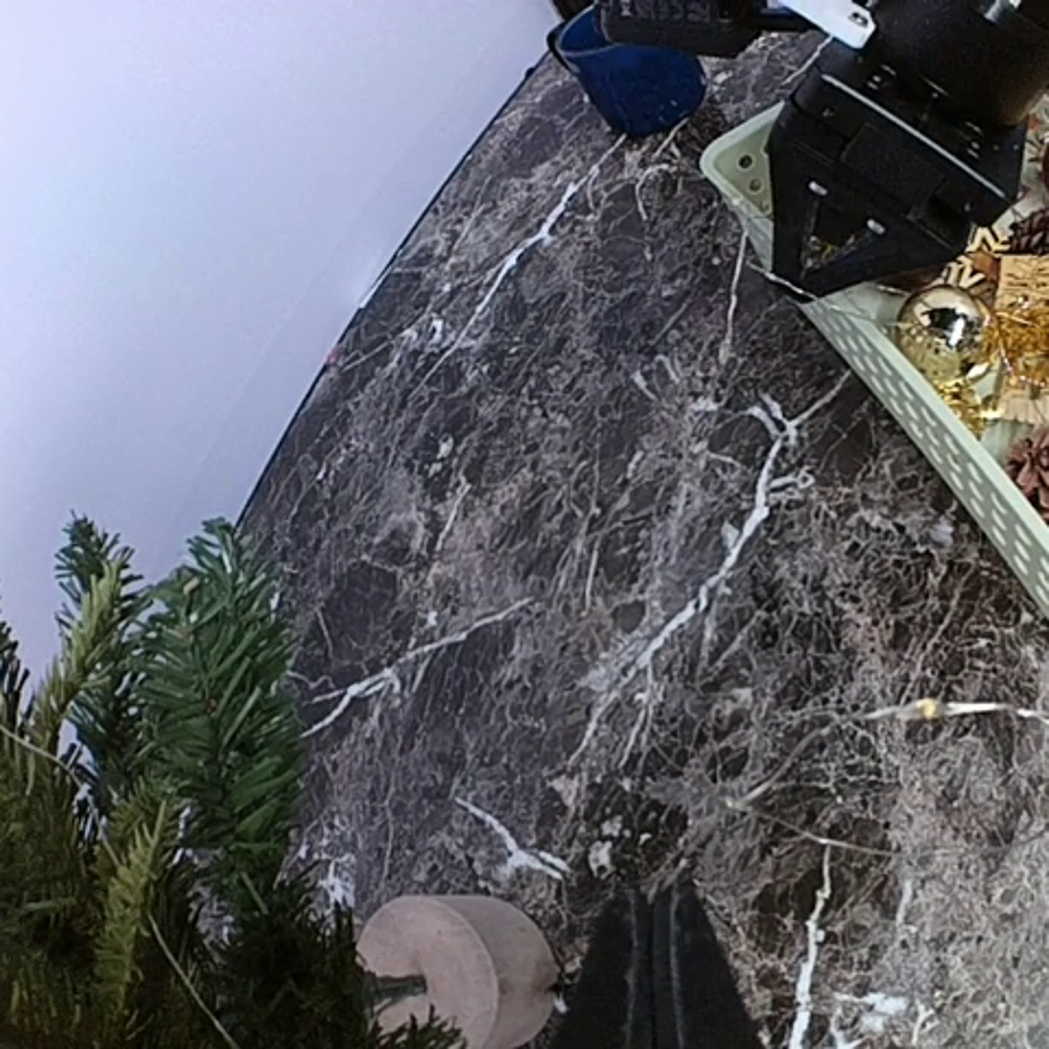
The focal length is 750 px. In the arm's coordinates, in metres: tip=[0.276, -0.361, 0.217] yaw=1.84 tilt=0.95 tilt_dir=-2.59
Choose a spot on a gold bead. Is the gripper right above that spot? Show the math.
Gold bead: pixel (929, 709)
Going straight down, the gripper lands at: (850, 889)
Error right in the picture ≈ 0.038 m
Error up in the picture ≈ 0.067 m
Picture right, in the arm's axes = (cos(yaw), sin(yaw)) = (cos(1.84), sin(1.84)) = (-0.266, 0.964)
Picture up, in the arm's axes = (-sin(yaw), cos(yaw)) = (-0.964, -0.266)
Move = error right * picture right + error up * picture up = 0.038 * (-0.266, 0.964) + 0.067 * (-0.964, -0.266) = (-0.075, 0.019) m
New position = tip + move = (0.276, -0.361) + (-0.075, 0.019) = (0.201, -0.342) m
Length of the move = sqrt((-0.075)^2 + 0.019^2) = 0.077 m
Lined up (within 0.02 m)? 0.077 >= 0.02, so no
